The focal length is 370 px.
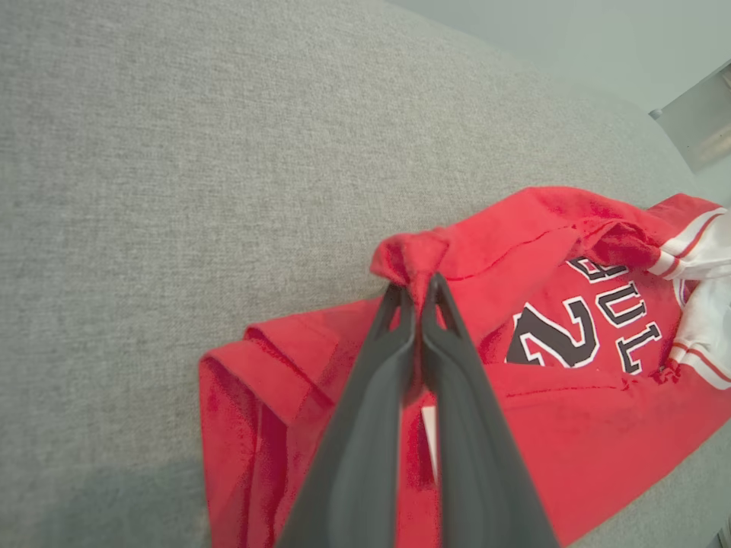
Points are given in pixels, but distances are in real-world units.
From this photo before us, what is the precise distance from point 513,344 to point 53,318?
0.193m

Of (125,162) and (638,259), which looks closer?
(125,162)

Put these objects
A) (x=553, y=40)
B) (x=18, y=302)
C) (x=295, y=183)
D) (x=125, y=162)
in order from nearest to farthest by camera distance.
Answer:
(x=18, y=302) → (x=125, y=162) → (x=295, y=183) → (x=553, y=40)

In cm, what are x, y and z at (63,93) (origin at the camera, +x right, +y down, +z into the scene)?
(-12.0, -7.2, 15.3)

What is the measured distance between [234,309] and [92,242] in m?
0.053

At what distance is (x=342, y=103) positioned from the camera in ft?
0.696

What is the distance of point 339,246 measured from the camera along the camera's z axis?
175mm

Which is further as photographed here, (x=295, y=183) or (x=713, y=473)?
(x=713, y=473)

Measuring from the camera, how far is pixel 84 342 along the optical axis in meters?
0.126

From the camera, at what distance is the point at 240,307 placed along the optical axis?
0.149 m

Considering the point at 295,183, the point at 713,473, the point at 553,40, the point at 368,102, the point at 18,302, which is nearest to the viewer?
the point at 18,302

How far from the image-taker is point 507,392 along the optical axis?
0.179m

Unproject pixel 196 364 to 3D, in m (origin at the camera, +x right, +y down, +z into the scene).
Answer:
(-0.058, 0.032, 0.136)

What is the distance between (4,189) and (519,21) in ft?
2.606

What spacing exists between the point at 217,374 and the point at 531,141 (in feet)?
0.909

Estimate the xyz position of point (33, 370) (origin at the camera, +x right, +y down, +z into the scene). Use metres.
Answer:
(-0.100, 0.029, 0.119)

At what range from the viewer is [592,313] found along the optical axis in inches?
9.01

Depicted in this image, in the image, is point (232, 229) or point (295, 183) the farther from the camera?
point (295, 183)

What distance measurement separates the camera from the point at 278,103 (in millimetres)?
194

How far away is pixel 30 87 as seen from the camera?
14.9 cm

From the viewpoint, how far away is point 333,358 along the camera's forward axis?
0.461 feet

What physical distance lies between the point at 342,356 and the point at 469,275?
0.060m

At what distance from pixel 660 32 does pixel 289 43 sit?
3.000ft
